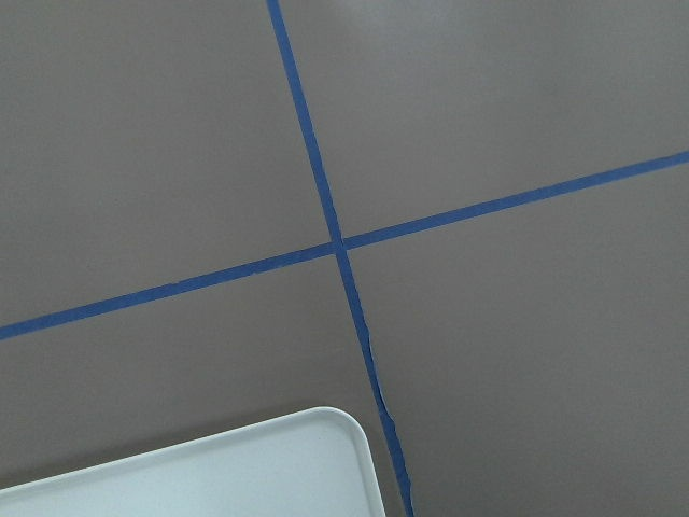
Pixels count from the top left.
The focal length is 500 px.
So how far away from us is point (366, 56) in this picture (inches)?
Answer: 17.3 inches.
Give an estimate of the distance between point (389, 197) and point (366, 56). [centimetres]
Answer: They're about 12.8 centimetres apart.
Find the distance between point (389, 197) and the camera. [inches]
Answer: Point (389, 197) sits about 16.6 inches away.
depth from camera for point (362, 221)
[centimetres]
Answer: Estimated at 41.7 centimetres.
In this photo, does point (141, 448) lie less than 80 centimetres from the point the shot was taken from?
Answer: Yes
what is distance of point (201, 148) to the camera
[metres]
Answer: Maybe 0.417 metres.
